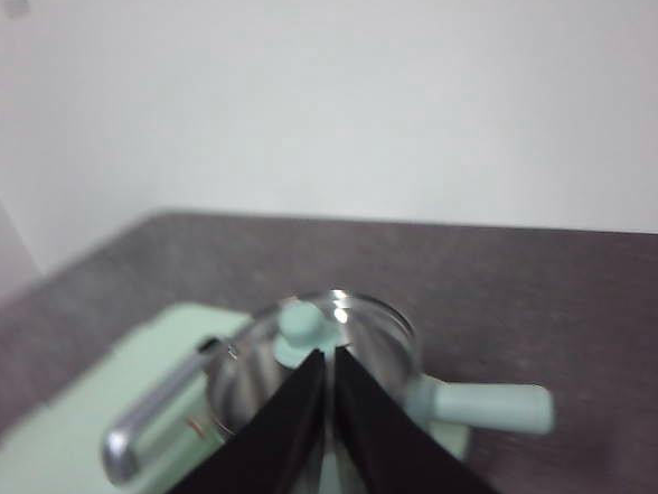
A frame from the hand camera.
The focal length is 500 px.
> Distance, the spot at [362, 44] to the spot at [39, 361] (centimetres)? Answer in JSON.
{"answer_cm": 64.0}
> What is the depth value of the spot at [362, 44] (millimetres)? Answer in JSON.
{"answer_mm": 731}
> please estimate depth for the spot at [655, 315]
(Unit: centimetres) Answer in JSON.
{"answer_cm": 54.4}
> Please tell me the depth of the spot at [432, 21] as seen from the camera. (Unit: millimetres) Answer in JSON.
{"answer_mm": 668}
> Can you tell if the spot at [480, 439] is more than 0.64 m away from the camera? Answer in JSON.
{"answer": false}
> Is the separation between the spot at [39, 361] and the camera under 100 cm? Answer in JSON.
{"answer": true}
